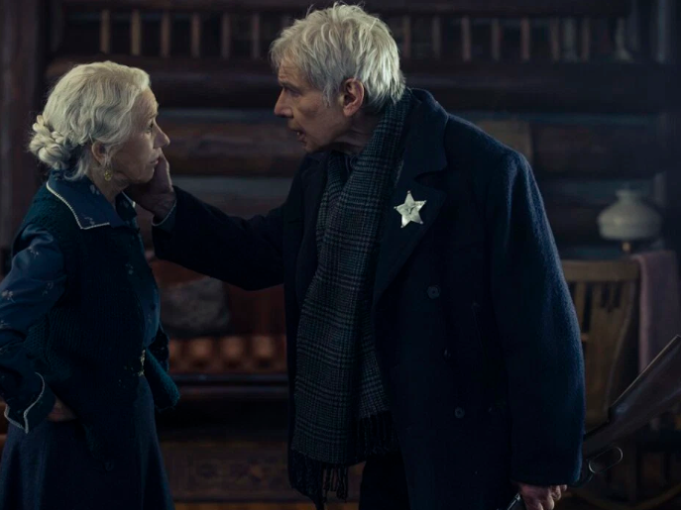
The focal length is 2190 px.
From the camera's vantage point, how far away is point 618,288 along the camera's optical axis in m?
10.8

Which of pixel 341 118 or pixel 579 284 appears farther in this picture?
pixel 579 284

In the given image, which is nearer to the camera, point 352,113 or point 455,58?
point 352,113

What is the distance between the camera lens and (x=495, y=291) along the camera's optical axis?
15.0 ft

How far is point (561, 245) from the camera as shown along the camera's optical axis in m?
12.5

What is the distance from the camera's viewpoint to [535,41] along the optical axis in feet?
42.2

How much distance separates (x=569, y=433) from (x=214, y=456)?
5.29 meters

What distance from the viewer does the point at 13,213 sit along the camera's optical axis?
11.3 meters

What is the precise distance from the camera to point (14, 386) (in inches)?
171

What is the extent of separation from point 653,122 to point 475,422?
7.69m

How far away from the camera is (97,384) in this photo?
15.1 ft

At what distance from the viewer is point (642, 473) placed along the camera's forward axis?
10.7m

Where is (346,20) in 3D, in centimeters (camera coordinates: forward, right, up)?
(479, 1, 51)

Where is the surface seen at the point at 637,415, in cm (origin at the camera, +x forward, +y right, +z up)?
(495, 67, -36)

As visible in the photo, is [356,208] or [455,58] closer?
[356,208]

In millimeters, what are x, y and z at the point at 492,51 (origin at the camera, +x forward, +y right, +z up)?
(12009, 830, 1117)

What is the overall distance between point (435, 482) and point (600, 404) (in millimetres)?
5620

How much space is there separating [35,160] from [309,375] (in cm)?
647

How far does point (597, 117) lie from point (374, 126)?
7613mm

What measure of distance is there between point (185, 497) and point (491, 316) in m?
4.90

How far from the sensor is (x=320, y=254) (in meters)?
4.91
